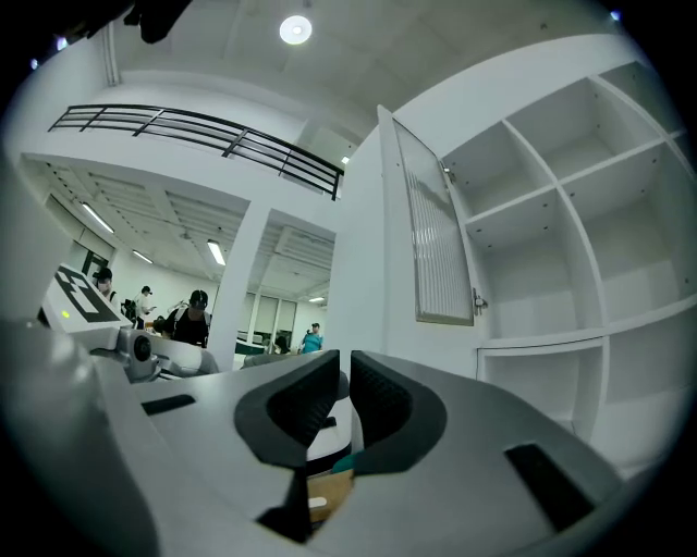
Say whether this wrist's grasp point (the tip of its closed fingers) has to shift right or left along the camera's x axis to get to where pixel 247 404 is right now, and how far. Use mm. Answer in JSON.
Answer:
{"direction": "left", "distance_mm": 29}

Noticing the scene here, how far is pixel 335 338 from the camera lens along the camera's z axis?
52.20 inches

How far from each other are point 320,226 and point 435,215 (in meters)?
1.625

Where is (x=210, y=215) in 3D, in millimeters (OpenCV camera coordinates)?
(-2070, -886, 2007)

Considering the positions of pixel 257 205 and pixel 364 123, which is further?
pixel 364 123

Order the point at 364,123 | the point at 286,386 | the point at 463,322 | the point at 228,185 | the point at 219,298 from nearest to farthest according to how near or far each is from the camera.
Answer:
1. the point at 286,386
2. the point at 463,322
3. the point at 219,298
4. the point at 228,185
5. the point at 364,123

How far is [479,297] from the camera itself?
1.108 feet

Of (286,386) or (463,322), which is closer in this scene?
(286,386)

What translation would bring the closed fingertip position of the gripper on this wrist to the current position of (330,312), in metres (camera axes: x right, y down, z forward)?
(-0.148, 0.313, 1.418)

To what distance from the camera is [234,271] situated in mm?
1217

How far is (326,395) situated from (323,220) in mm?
1904

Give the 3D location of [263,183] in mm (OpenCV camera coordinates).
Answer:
(-906, -983, 1536)

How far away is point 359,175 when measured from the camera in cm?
177.3

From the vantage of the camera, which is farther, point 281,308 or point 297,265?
point 281,308

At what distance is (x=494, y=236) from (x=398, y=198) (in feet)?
1.370

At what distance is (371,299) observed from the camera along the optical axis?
1063 millimetres

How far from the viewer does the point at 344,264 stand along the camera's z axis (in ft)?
5.016

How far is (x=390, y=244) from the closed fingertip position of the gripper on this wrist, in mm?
147

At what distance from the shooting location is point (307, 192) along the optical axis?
5.910 feet

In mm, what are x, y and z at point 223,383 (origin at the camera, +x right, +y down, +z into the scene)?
(-53, 47, 53)

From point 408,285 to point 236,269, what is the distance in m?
1.439

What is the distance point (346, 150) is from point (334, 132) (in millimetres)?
508

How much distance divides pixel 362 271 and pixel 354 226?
52.4cm

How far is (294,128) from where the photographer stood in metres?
2.603

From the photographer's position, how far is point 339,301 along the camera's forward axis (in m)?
1.444

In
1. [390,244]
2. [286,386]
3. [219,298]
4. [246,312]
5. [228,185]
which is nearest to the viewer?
[286,386]

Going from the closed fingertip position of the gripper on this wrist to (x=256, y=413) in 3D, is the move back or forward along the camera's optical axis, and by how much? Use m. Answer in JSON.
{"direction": "back", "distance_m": 0.064}
